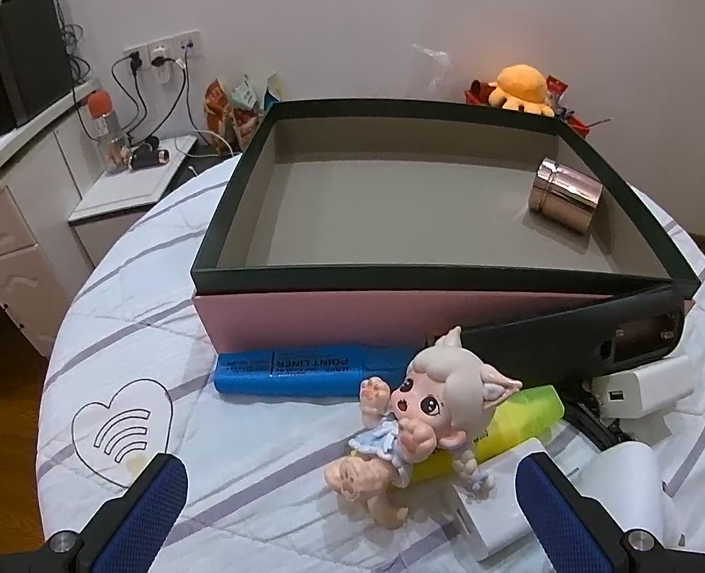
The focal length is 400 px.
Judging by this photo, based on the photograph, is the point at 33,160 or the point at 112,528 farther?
the point at 33,160

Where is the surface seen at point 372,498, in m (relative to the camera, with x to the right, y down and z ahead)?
(0.008, 0.082, 0.138)

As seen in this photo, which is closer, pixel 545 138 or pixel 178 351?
pixel 178 351

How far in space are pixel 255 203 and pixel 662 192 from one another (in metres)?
1.806

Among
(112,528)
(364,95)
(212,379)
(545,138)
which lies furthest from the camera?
(364,95)

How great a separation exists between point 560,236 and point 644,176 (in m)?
1.506

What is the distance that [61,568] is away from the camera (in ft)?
0.151

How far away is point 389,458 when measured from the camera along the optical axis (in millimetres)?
130

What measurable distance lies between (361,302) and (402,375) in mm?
41

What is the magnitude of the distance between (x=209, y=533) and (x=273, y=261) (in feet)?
0.560

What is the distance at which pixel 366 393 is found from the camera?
0.513 ft

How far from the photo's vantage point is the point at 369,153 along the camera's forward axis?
0.365 metres

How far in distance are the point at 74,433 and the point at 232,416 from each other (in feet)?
0.315

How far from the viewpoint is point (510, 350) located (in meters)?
0.166

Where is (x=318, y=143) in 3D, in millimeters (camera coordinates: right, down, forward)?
(-32, -136, 359)

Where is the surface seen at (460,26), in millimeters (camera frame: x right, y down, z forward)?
(308, -773, 947)

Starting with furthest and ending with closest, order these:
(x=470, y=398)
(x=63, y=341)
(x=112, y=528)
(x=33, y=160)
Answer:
(x=33, y=160) → (x=63, y=341) → (x=470, y=398) → (x=112, y=528)

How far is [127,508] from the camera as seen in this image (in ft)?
0.229

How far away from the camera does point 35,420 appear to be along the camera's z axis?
909 millimetres

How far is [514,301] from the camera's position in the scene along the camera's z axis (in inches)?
6.98

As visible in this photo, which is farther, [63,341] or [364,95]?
[364,95]

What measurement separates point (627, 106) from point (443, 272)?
1.469 metres

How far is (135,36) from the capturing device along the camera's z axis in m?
0.891
